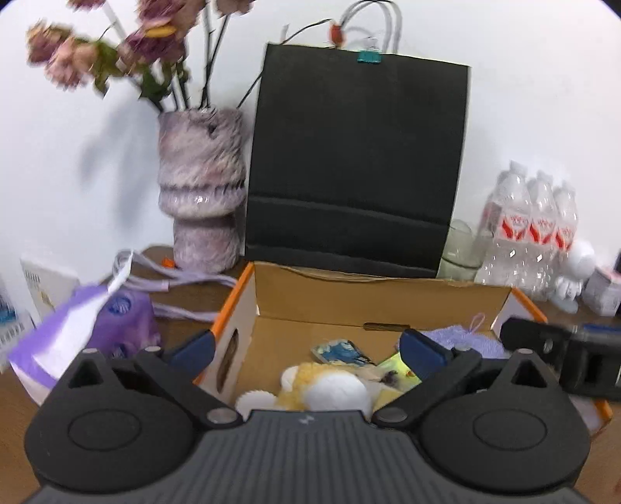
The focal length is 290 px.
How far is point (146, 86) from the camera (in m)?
0.292
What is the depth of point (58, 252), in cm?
62.4
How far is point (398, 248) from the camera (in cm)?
35.8
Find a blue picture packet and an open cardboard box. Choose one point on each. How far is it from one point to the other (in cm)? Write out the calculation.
Blue picture packet: at (342, 351), depth ≈ 28.2 cm
Open cardboard box: at (380, 287), depth ≈ 31.8 cm
Gap in the image plane ≈ 7.8 cm
Depth gap = 31.8 - 28.2 = 3.6 cm
Total distance = √(gap in the image plane² + depth gap²) = √(7.8² + 3.6²) = 8.6 cm
